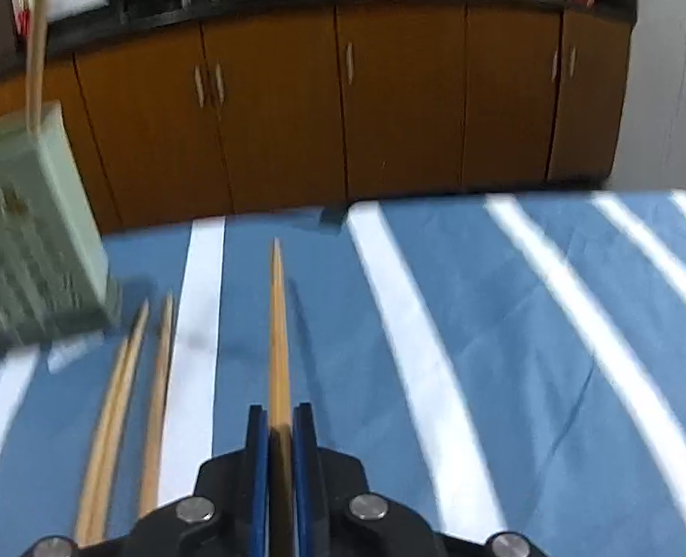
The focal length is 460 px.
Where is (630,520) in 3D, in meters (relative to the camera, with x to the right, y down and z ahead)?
(0.146, 0.113, 0.170)

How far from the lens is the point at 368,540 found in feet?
0.222

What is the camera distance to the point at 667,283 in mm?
316

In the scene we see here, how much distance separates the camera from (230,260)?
344 mm

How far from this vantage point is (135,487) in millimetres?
192

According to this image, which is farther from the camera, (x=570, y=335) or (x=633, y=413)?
(x=570, y=335)

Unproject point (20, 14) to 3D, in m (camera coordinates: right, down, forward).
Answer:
(-1.203, -1.079, 1.250)

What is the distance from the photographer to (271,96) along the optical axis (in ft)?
4.189

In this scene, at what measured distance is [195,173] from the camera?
4.476 feet

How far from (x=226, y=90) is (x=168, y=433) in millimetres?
1221

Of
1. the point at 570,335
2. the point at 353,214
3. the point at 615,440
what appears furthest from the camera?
the point at 353,214

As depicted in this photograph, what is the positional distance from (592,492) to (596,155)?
1.833 metres

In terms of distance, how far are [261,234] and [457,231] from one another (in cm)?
16.1

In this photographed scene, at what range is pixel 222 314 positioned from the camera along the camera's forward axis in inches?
11.60

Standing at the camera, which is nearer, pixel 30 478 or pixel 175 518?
pixel 175 518

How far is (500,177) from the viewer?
1619 mm

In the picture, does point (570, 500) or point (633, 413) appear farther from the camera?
point (633, 413)

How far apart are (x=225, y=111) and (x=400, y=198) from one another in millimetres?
666

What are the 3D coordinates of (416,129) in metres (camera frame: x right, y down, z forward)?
(0.247, -0.486, 1.440)

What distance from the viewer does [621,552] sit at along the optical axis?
158 mm

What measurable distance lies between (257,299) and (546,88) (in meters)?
1.538

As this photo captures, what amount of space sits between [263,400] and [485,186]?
5.136 ft

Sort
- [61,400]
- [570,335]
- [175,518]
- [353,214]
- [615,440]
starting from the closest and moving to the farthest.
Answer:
[175,518], [615,440], [61,400], [570,335], [353,214]
